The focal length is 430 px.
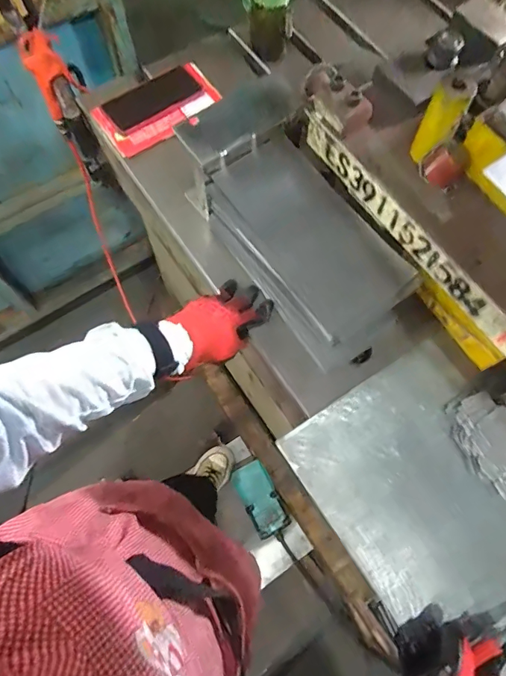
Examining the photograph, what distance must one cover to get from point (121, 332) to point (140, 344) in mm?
23

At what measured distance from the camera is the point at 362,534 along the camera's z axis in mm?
511

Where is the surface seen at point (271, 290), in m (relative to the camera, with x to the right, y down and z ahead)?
(0.027, -0.066, 0.606)

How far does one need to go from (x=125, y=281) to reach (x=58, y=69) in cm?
107.0

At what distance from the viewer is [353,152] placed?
55.2cm

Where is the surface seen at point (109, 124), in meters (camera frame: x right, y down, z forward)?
(-0.237, -0.352, 0.738)

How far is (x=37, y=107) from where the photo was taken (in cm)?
103.7

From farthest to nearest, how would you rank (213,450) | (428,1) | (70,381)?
(213,450) → (428,1) → (70,381)

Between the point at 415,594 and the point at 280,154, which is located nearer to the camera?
the point at 415,594

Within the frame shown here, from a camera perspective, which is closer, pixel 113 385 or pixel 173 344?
pixel 113 385

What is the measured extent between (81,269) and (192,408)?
648 mm

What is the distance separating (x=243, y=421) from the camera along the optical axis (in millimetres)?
1342

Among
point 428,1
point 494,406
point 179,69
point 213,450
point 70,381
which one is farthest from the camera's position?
point 213,450

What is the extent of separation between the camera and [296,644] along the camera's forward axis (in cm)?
124.9

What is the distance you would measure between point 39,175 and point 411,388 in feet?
3.650

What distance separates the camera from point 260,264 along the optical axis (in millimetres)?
590

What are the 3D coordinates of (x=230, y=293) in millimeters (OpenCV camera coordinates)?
(-30, -60, 599)

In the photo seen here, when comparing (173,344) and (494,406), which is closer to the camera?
(173,344)

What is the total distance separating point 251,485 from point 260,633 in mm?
492

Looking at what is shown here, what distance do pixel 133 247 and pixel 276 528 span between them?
1.134 metres

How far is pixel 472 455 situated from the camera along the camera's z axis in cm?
51.0

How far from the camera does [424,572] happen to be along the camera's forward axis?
48.2cm

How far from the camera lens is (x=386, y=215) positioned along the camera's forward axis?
54.9 centimetres
